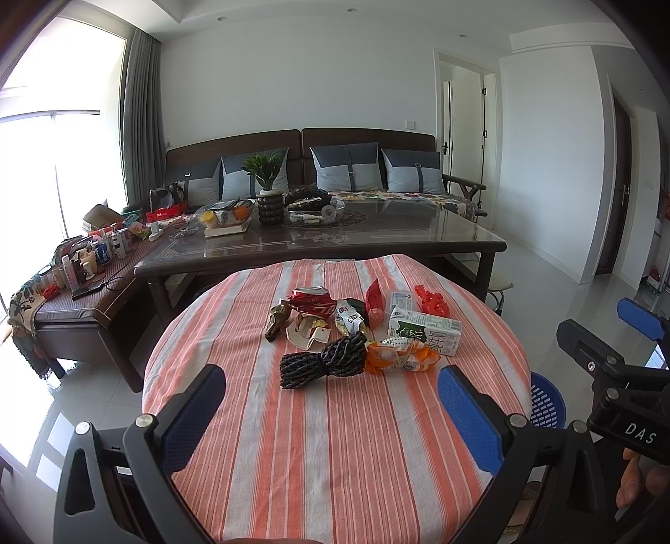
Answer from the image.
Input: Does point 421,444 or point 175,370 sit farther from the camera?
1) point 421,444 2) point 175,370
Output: 2)
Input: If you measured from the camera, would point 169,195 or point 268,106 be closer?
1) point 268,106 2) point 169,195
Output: 2)
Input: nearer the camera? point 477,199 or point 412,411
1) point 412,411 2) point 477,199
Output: 1)
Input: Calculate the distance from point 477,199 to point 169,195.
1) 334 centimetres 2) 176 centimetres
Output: 1)
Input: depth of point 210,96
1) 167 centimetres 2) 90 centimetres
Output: 1)
